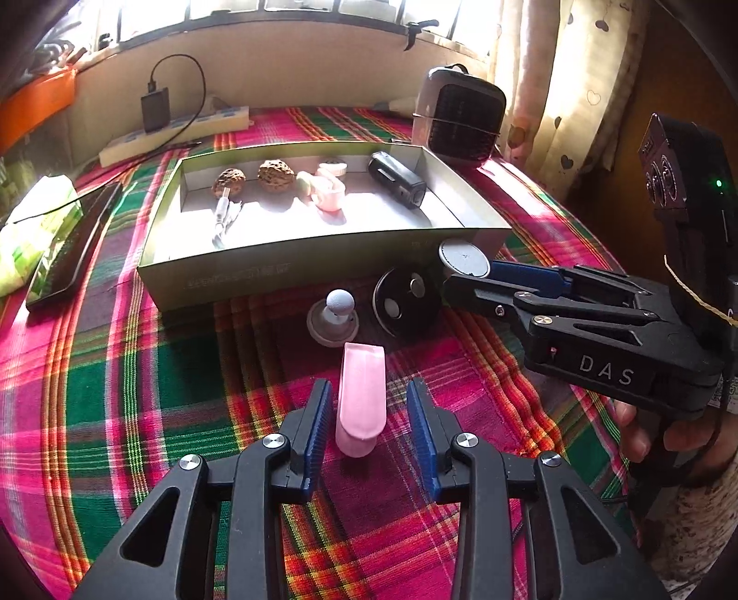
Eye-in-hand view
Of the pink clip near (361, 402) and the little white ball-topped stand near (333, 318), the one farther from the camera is the little white ball-topped stand.
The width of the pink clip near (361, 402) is 1.8 cm.
